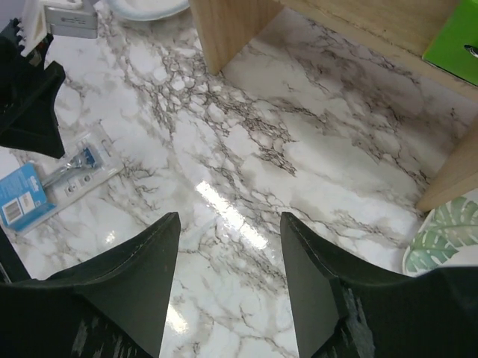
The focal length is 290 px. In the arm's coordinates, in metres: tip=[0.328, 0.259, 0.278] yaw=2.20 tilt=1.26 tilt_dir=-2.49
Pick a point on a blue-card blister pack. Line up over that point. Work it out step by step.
Blue-card blister pack: at (45, 186)
Spot straight below the gripper: (255, 270)
Offset right in the picture: about -0.322 m
Offset up in the picture: about 0.132 m
Picture right, in the arm's axes = (cos(yaw), sin(yaw)) = (cos(2.20), sin(2.20)) = (-0.589, 0.808)
Picture up, in the arm's axes = (-sin(yaw), cos(yaw)) = (-0.808, -0.589)
Move = offset right * picture right + offset up * picture up = -0.322 * (-0.589, 0.808) + 0.132 * (-0.808, -0.589) = (0.083, -0.338) m
Goal = tip + move = (0.328, 0.259) + (0.083, -0.338) = (0.411, -0.079) m
Length of the move = sqrt(0.083^2 + (-0.338)^2) = 0.348 m
Lined up already (within 0.02 m)? 0.348 >= 0.02, so no
